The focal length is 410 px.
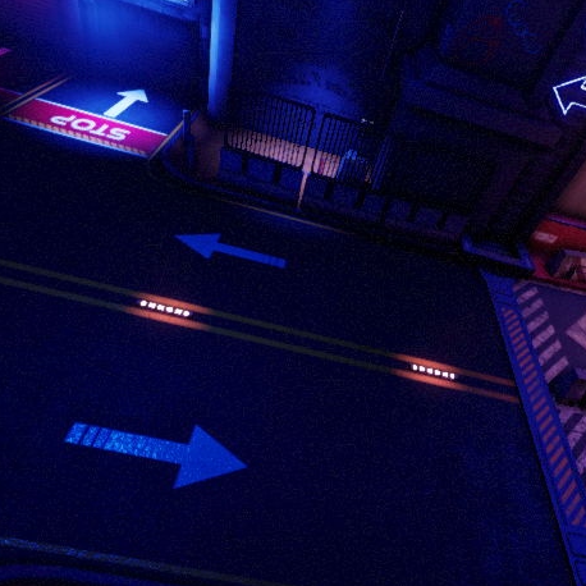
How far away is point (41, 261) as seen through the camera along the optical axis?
948cm

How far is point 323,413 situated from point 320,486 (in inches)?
56.3

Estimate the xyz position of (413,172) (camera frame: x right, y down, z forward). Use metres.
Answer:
(3.54, -3.47, 11.83)

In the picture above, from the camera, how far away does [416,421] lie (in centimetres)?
822

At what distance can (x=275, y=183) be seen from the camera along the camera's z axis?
12.8m

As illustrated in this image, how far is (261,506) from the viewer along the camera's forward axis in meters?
6.53

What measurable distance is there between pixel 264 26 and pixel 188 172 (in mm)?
5432

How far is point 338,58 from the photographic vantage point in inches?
550

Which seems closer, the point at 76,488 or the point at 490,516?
the point at 76,488

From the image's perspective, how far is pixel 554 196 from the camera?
40.9ft

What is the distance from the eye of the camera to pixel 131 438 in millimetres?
6982

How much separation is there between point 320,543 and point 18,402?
5486 mm

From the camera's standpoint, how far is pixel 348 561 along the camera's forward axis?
6139 millimetres

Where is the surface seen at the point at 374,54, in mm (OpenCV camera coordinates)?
(2724, -7785, 13712)

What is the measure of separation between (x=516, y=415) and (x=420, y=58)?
34.1 ft

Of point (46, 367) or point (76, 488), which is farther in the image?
point (46, 367)

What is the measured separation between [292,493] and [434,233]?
9288 millimetres

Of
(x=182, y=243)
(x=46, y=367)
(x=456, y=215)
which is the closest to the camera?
(x=46, y=367)

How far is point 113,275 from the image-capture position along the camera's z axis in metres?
9.58

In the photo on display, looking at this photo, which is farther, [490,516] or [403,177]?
[403,177]

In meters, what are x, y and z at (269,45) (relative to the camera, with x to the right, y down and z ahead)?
(-0.71, -8.13, 14.10)

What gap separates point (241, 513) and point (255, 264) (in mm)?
6126

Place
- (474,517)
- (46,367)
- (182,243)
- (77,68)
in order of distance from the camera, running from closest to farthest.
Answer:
1. (474,517)
2. (46,367)
3. (182,243)
4. (77,68)
